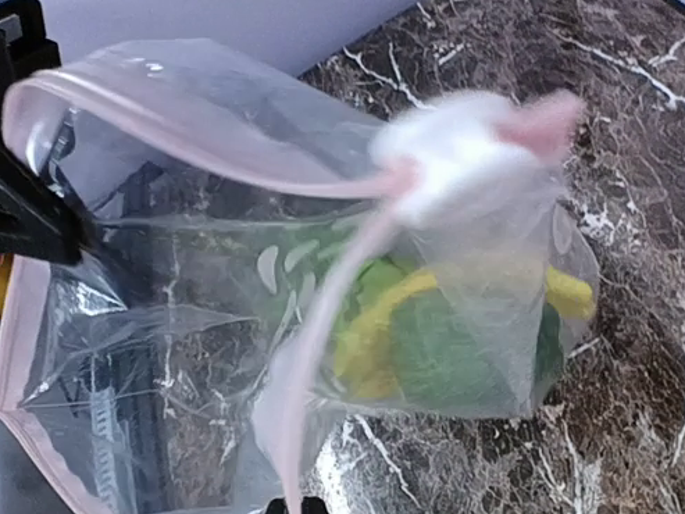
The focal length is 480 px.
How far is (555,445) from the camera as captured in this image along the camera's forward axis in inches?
11.60

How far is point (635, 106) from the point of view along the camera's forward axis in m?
0.370

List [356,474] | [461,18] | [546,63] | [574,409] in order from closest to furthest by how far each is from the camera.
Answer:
[574,409] < [356,474] < [546,63] < [461,18]

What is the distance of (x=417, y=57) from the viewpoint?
0.526 m

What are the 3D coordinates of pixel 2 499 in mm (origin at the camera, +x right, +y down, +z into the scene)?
(-529, 382, 543)

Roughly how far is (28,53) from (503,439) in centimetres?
35.7

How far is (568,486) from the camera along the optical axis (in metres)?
0.277

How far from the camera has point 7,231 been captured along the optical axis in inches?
4.35

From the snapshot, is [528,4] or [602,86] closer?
[602,86]

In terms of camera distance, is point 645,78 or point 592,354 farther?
point 645,78

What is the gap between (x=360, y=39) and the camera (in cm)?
59.3

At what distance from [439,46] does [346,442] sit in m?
0.440

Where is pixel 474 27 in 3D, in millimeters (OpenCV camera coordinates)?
(160, -271, 507)

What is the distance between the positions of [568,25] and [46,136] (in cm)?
52.4

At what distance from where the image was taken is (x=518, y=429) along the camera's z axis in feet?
1.023

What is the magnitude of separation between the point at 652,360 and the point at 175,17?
2.065 ft

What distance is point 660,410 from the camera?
0.268 metres

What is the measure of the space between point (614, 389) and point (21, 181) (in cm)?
35.2

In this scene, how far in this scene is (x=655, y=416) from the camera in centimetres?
26.9

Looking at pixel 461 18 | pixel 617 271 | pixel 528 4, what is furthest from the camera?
pixel 461 18

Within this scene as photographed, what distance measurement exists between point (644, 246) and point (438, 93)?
26.7cm

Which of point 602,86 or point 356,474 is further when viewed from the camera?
point 602,86

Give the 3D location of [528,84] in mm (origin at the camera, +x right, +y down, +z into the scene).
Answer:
(190, -174, 436)
